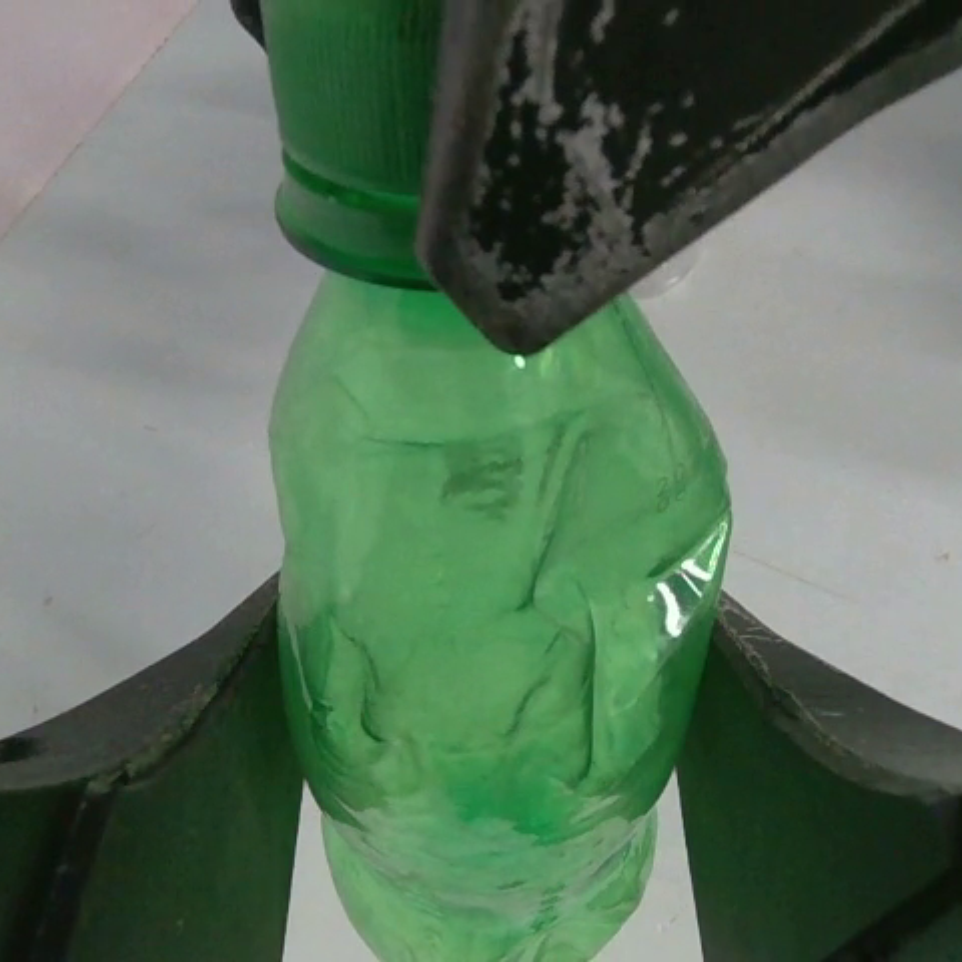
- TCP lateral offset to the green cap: 1 centimeter left
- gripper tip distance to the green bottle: 8 centimeters
